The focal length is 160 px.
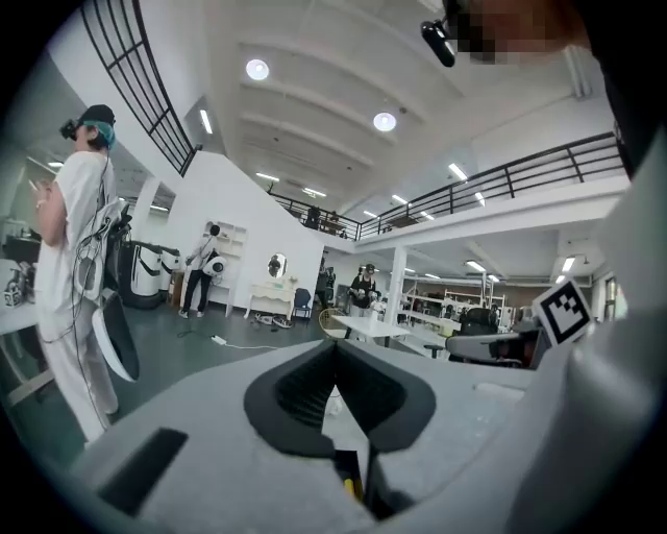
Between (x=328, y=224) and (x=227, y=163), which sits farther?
(x=328, y=224)

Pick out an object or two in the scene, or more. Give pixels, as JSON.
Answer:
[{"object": "screwdriver", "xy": [349, 487]}]

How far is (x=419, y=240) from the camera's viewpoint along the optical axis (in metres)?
3.442

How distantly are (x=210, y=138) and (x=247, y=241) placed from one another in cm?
420.4

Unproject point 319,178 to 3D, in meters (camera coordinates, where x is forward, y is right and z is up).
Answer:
(6.976, -0.662, 3.989)

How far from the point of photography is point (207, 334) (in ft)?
6.125

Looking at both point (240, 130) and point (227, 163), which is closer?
point (227, 163)

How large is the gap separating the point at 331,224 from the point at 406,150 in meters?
3.885

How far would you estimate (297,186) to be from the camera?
747.7cm

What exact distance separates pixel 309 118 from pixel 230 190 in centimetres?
365.4

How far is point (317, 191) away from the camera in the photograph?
7.846 metres

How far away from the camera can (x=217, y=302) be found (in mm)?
3047

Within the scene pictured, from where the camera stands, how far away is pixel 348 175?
6.564m

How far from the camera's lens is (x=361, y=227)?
253.02 inches

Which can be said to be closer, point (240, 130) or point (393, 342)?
point (393, 342)

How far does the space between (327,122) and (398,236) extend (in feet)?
14.600

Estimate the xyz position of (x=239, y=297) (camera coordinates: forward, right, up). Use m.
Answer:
(3.197, -2.128, -0.808)

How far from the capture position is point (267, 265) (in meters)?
3.504
